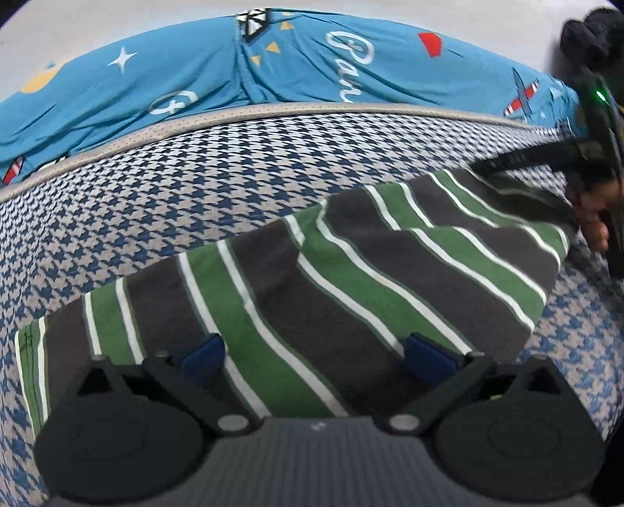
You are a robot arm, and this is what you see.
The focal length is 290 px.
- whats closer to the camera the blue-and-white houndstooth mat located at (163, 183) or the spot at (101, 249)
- The spot at (101, 249)
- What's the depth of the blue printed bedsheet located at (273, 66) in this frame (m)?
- Approximately 0.354 m
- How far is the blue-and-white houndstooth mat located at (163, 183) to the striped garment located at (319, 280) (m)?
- Approximately 0.201 m
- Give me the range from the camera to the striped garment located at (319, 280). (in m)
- Approximately 0.177 m
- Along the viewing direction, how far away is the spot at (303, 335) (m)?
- Approximately 0.153 m
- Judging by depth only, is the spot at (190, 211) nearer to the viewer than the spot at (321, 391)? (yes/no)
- No
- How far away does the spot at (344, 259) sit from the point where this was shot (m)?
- Approximately 0.187 m
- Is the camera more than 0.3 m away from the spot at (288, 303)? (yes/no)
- No
